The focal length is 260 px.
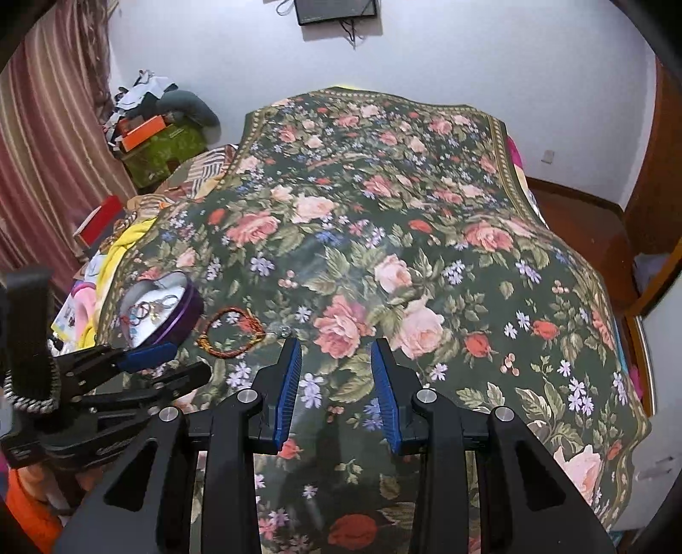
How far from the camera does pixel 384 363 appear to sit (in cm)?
9.8

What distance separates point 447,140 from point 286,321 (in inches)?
23.87

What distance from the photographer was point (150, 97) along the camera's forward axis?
971 millimetres

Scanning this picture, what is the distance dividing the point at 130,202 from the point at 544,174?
7.504ft

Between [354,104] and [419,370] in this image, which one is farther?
[354,104]

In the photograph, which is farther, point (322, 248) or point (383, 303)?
point (322, 248)

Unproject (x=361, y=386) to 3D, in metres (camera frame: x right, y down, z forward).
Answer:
(0.021, 0.075, 0.179)

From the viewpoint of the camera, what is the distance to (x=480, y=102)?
1022 millimetres

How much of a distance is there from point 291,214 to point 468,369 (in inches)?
9.90

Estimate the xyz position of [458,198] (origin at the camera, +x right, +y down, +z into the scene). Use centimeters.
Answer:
(24.9, -16.5, 46.1)

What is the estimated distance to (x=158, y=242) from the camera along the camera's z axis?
33.7cm

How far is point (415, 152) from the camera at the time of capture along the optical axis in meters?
0.541

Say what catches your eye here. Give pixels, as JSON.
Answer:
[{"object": "bracelet", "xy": [230, 332]}]

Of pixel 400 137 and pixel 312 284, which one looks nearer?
pixel 312 284

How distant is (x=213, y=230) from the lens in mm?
318

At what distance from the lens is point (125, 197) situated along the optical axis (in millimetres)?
1325

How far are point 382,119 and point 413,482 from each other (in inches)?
29.01

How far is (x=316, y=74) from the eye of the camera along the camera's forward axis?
1.122 meters
